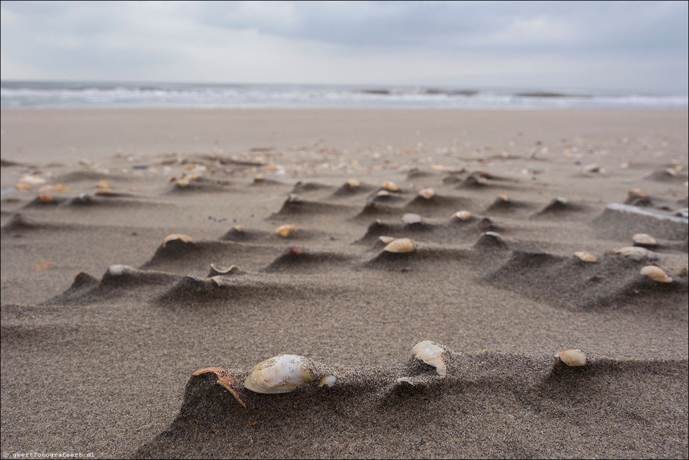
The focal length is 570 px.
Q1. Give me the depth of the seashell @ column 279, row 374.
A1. Its depth is about 13.8 inches.

